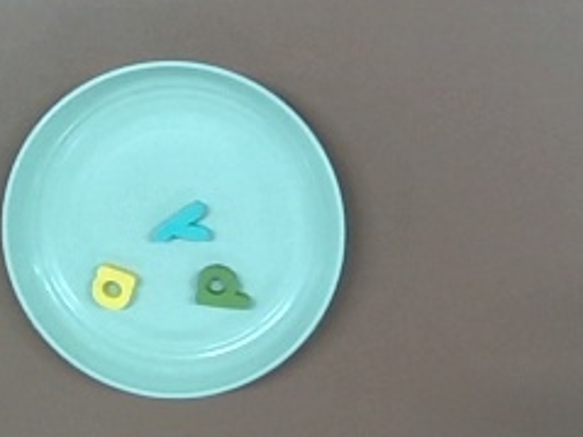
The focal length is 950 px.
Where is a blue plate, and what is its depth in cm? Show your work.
Location: (171, 220)
Endpoints: (3, 229), (342, 229)
Size in the image = 342 - 3 = 339 px
True size: about 19.7 cm
Depth = focal length * true size / size in the image = 950 * 19.7 / 339 = 55.2 cm
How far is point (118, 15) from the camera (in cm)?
55.4
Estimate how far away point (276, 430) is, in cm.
59.3
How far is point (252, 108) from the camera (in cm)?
54.9
